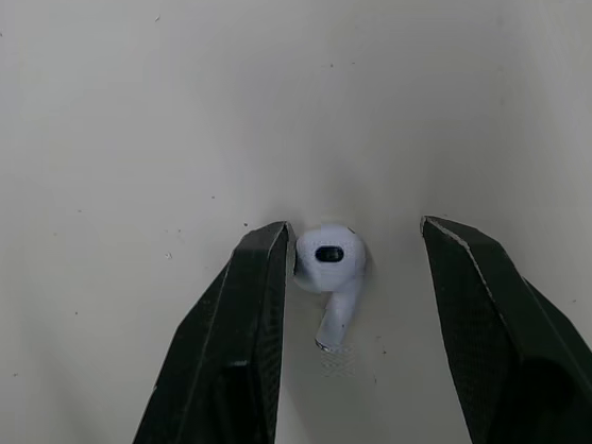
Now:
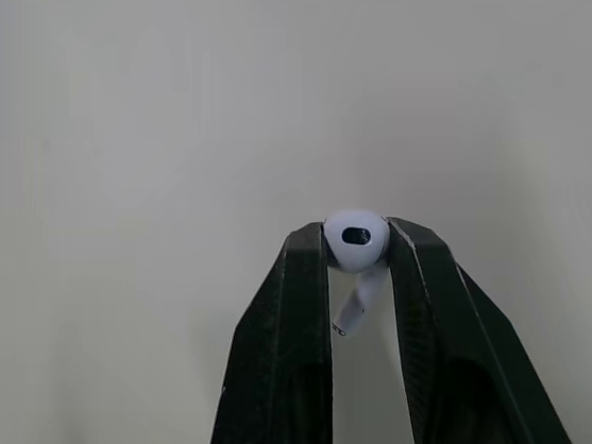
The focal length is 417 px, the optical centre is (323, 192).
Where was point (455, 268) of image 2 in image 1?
on the gripper
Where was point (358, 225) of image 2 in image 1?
moved
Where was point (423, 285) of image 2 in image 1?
on the gripper
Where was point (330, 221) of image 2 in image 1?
moved
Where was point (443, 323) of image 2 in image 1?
on the gripper
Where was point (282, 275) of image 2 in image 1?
on the gripper
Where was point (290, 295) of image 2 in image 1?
on the gripper
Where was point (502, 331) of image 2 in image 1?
on the gripper
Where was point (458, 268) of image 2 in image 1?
on the gripper
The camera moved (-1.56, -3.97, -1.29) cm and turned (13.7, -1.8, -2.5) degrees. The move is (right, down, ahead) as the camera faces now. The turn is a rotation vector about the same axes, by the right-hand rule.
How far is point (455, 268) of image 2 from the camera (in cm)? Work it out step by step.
In image 1: it moves with the camera, so can't triangulate
Depth by eye ≈ 7.4 cm
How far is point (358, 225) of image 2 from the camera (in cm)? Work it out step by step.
In image 1: it moved, so can't triangulate
Depth by eye ≈ 9.2 cm
